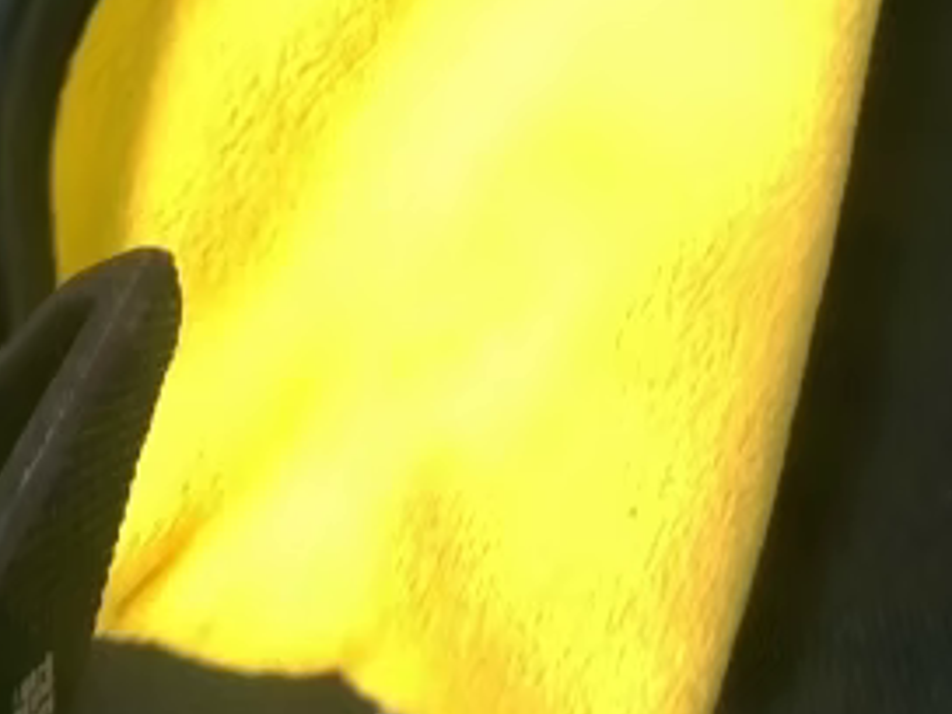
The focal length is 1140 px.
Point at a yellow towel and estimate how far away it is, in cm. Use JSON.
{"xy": [460, 113], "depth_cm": 20.0}
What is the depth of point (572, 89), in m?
0.195
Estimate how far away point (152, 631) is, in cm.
21.5
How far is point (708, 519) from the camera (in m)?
0.188
